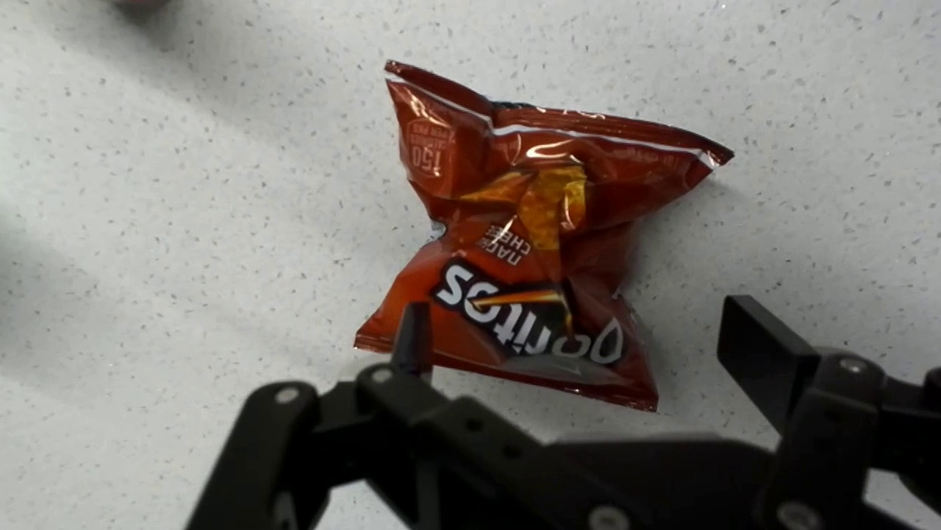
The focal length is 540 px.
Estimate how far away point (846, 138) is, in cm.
22.8
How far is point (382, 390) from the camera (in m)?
0.11
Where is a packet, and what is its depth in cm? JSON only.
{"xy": [537, 179], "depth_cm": 18.2}
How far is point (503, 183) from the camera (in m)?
0.19
